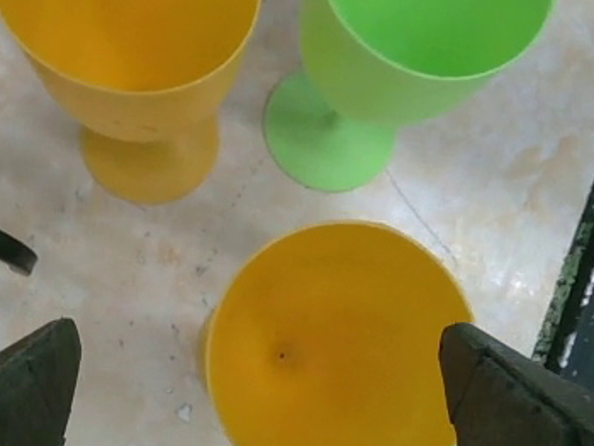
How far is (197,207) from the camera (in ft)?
1.18

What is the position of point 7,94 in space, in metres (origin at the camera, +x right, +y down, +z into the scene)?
(-0.158, -0.070, 0.354)

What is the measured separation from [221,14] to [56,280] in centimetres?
17.6

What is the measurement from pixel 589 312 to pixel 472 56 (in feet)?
0.64

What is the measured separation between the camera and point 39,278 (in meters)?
0.34

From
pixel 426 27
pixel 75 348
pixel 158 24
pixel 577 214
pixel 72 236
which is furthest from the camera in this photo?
pixel 577 214

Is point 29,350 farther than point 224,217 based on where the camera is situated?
No

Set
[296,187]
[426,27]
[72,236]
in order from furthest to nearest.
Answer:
[296,187] → [72,236] → [426,27]

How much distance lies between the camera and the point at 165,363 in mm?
342

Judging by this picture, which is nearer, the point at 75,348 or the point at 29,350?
the point at 29,350

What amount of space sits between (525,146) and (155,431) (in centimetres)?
26.6

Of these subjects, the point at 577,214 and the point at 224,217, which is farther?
the point at 577,214

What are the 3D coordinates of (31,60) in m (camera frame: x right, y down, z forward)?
(-0.082, -0.050, 0.201)

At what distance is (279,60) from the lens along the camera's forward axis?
0.39 metres

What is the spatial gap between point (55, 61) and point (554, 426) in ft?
0.73

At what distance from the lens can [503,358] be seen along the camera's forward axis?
119 mm

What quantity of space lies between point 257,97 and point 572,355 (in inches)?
9.03

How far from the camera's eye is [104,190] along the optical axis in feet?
1.16

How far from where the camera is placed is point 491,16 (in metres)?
0.25

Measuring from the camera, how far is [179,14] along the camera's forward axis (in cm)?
25.5

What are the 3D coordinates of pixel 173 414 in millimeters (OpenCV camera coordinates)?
(-64, 100, 338)

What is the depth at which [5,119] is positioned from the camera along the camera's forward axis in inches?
13.83

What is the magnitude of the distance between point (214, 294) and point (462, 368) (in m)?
0.23
